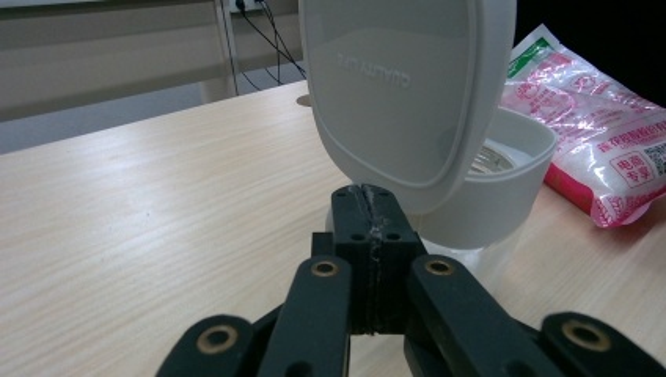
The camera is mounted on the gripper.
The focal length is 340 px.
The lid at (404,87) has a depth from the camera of 10 cm.
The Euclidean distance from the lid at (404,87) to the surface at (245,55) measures 173 cm.
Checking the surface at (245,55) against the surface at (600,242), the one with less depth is the surface at (600,242).
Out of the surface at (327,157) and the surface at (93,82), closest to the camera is the surface at (327,157).
